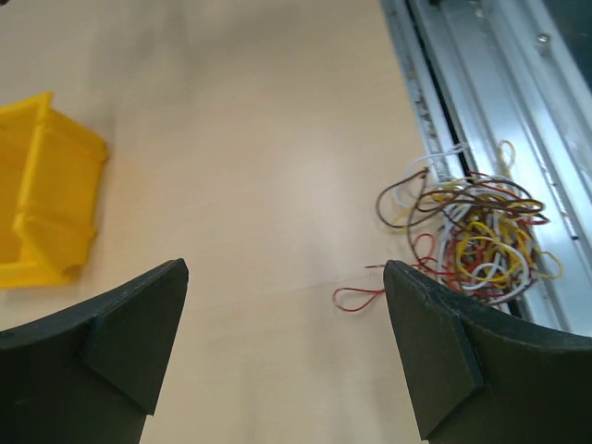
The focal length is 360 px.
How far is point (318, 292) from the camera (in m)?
0.28
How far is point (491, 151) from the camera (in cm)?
27.5
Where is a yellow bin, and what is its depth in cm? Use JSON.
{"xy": [52, 157], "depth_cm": 33.5}
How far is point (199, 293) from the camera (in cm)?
31.7
